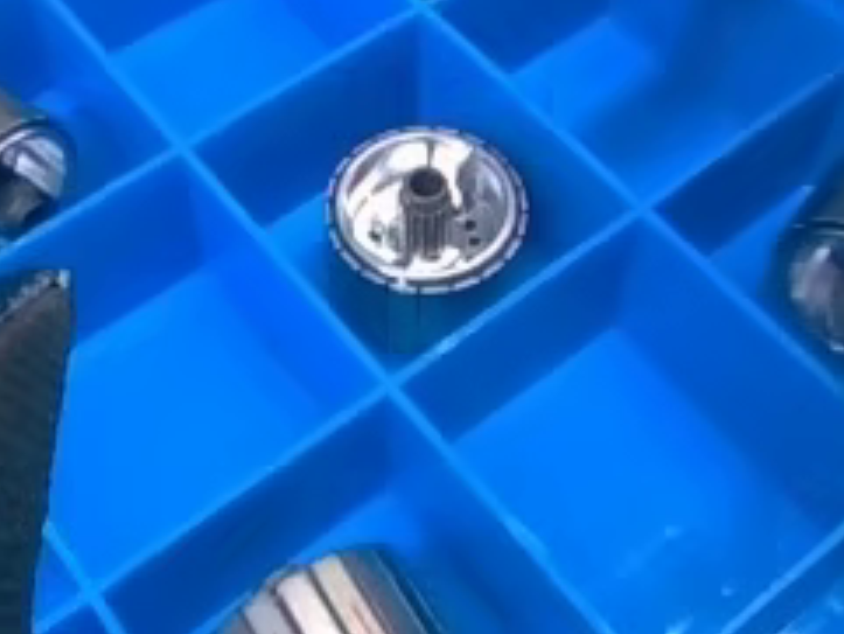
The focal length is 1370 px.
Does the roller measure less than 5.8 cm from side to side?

Yes.

